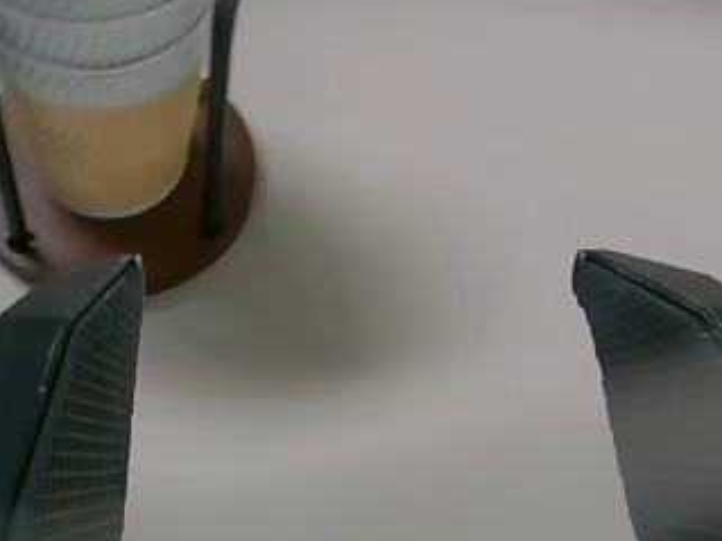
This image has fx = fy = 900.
If I'm looking through this camera, how far away is point (182, 284)?
A) 0.305 m
B) 0.540 m
-> A)
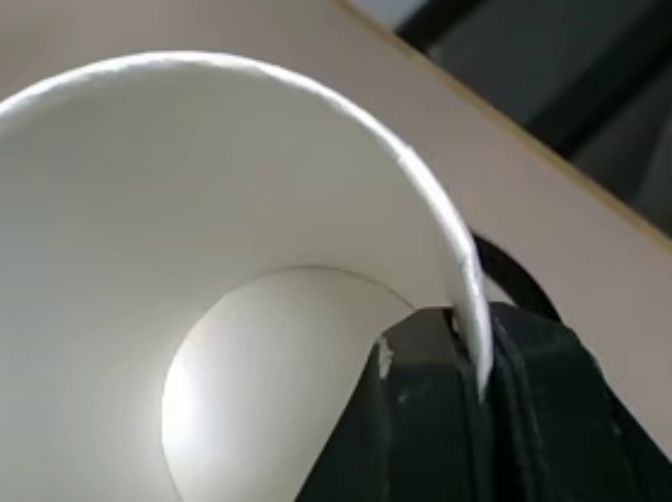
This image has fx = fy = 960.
If I'm looking through this camera, how far away is point (404, 462)?
A) 0.066 m
B) 0.252 m
C) 0.129 m
-> A)
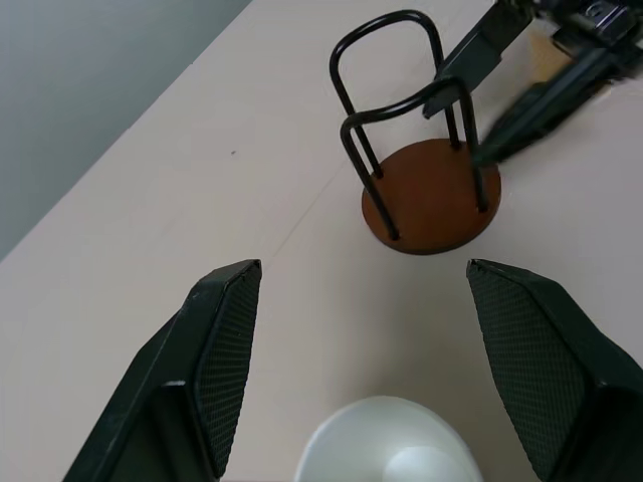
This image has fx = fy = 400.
If I'm looking through this camera, how far away is point (156, 336)?
A) 0.017 m
B) 0.068 m
C) 0.034 m
-> B)
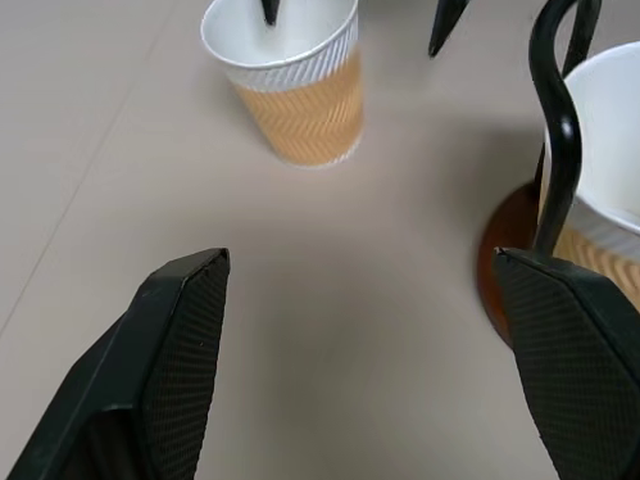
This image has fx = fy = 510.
If I'm looking through this camera, how far away is point (536, 291)?
A) 0.086 m
B) 0.043 m
C) 0.021 m
D) 0.010 m
-> A)
